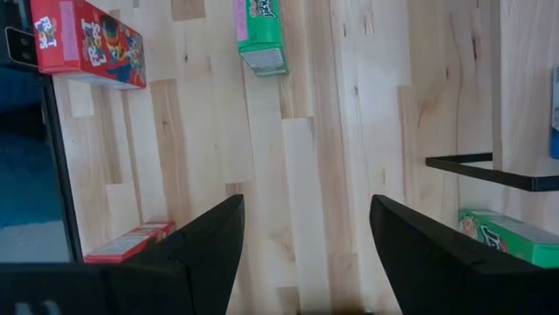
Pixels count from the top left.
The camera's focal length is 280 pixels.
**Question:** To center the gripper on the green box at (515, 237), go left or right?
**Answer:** right

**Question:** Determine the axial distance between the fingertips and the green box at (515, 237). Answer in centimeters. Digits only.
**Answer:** 14.2

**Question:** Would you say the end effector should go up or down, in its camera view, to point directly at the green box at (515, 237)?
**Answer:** down

